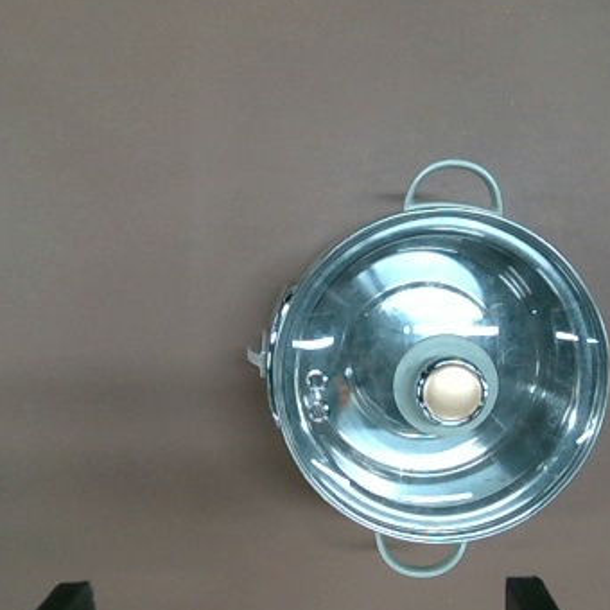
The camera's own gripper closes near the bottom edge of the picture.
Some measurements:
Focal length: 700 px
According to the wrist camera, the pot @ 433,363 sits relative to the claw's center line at 4 mm up.
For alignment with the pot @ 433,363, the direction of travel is right.
